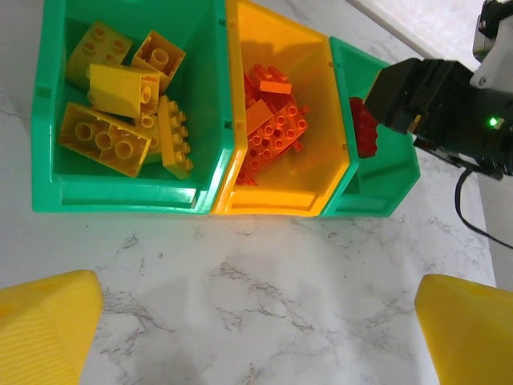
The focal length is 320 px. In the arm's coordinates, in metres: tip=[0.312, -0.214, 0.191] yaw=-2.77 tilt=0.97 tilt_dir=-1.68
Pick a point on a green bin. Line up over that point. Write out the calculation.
Green bin: pixel (70, 182)
Going straight down, the gripper lands at: (125, 286)
Offset right in the picture ≈ -0.051 m
Offset up in the picture ≈ 0.061 m
Picture right, in the arm's axes = (cos(yaw), sin(yaw)) = (cos(-2.77), sin(-2.77)) = (-0.932, -0.363)
Picture up, in the arm's axes = (-sin(yaw), cos(yaw)) = (0.363, -0.932)
Move = offset right * picture right + offset up * picture up = -0.051 * (-0.932, -0.363) + 0.061 * (0.363, -0.932) = (0.070, -0.038) m
Target = tip + move = (0.312, -0.214) + (0.070, -0.038) = (0.382, -0.252) m
Distance to move = sqrt(0.070^2 + (-0.038)^2) = 0.080 m
Already lined up (within 0.02 m)? 0.080 >= 0.02, so no
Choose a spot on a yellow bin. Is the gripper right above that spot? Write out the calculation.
Yellow bin: pixel (252, 31)
Going straight down, the gripper lands at: (125, 286)
Offset right in the picture ≈ 0.066 m
Offset up in the picture ≈ 0.228 m
Picture right, in the arm's axes = (cos(yaw), sin(yaw)) = (cos(-2.77), sin(-2.77)) = (-0.932, -0.363)
Picture up, in the arm's axes = (-sin(yaw), cos(yaw)) = (0.363, -0.932)
Move = offset right * picture right + offset up * picture up = 0.066 * (-0.932, -0.363) + 0.228 * (0.363, -0.932) = (0.021, -0.236) m
Target = tip + move = (0.312, -0.214) + (0.021, -0.236) = (0.333, -0.450) m
Distance to move = sqrt(0.021^2 + (-0.236)^2) = 0.237 m
Lined up (within 0.02 m)? 0.237 >= 0.02, so no
